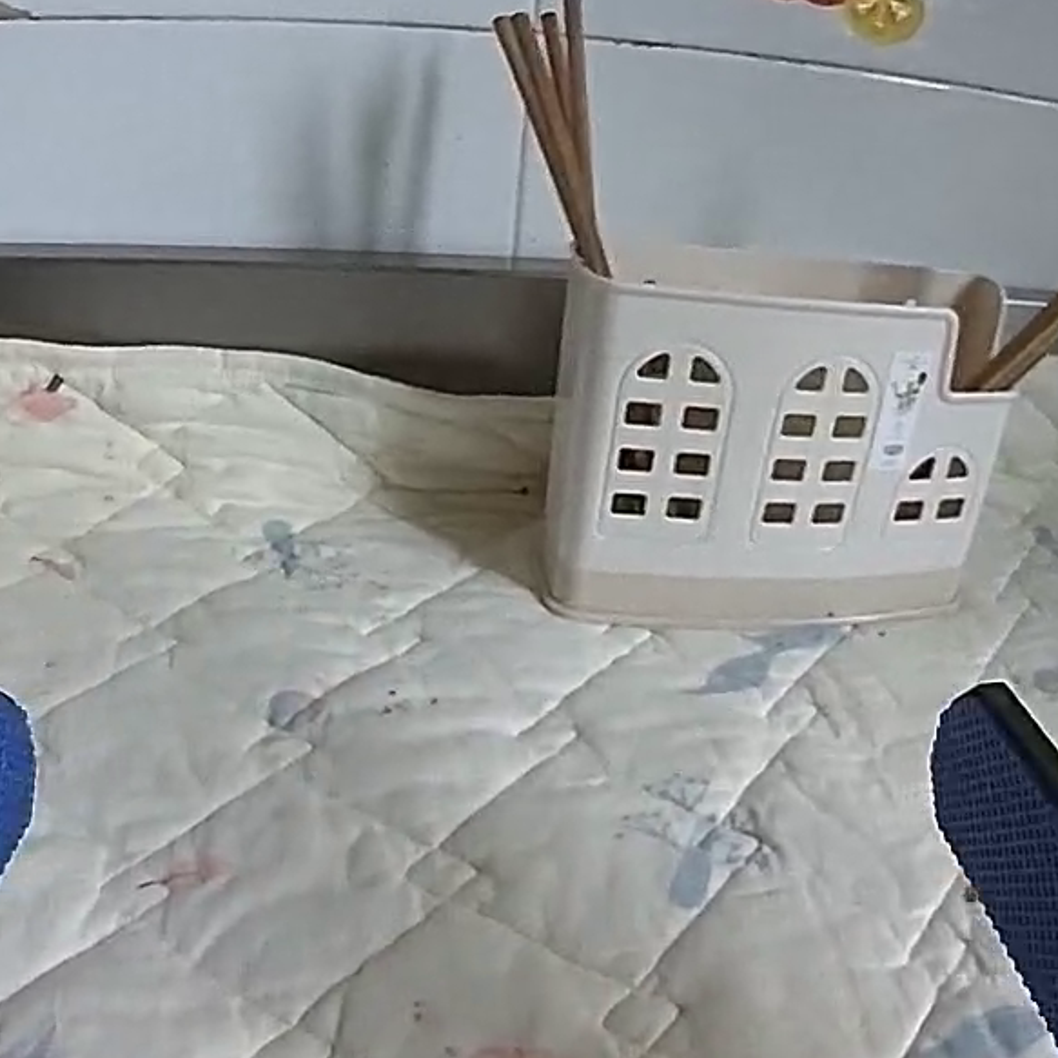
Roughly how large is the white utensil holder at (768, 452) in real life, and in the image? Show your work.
True size ≈ 15.5 cm
Edge pixels: (763, 624), (797, 261)
Apparent size = √((797 − 763)² + (624 − 261)²) = 365 px
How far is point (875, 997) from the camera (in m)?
0.265
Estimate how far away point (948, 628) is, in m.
0.453
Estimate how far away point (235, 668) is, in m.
0.394
